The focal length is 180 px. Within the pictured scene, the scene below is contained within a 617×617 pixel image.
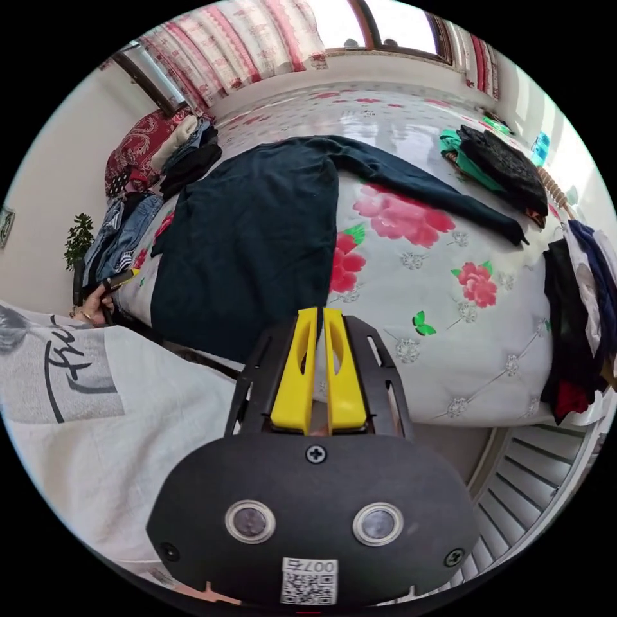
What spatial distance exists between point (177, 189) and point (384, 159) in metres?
0.88

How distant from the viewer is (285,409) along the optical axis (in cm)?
6.2

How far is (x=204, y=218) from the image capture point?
1.353 feet

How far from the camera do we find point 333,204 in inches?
12.57

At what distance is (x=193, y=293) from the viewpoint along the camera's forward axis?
0.34 m

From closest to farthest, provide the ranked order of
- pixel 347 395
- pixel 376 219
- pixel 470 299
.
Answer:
pixel 347 395
pixel 470 299
pixel 376 219

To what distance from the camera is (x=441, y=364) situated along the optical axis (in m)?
0.20

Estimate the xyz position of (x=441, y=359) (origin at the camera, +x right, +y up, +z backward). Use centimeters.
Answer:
(18.4, -6.3, -20.7)

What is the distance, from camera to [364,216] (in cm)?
30.3

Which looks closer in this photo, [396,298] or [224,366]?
[396,298]

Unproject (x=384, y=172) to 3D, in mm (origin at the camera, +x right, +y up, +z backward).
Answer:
(164, 310, -302)

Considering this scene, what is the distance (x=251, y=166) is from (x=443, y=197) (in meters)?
0.55

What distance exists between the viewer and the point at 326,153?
1.269 feet

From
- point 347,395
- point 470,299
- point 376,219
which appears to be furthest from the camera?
point 376,219

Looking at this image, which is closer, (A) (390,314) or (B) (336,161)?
(A) (390,314)

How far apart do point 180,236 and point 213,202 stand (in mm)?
139

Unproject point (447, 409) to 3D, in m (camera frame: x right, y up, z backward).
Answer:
(0.197, -0.136, -0.192)

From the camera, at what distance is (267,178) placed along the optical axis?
399mm

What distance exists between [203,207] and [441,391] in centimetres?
69.4

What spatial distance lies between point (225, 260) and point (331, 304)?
24.3cm

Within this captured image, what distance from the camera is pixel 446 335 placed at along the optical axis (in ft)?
0.70

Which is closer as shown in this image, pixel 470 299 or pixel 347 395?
pixel 347 395

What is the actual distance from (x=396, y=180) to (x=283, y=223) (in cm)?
25.8
